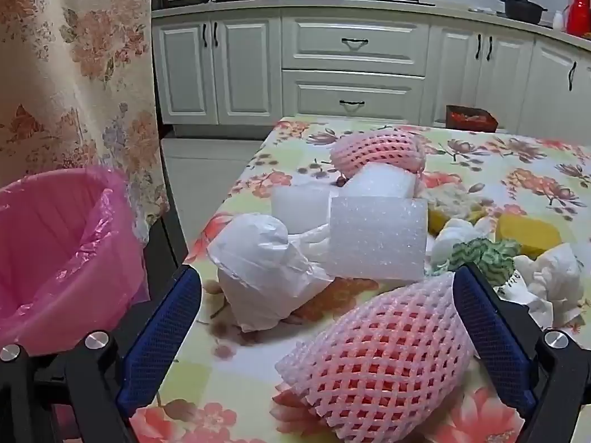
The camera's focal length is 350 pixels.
With respect to the white plastic bag at (265,273), the white foam block at (377,236) is positioned to the right in the frame.
If the robot picked up the white foam block at (377,236), it would carry it to the pink bag at (40,266) by moving it to the left in the frame.
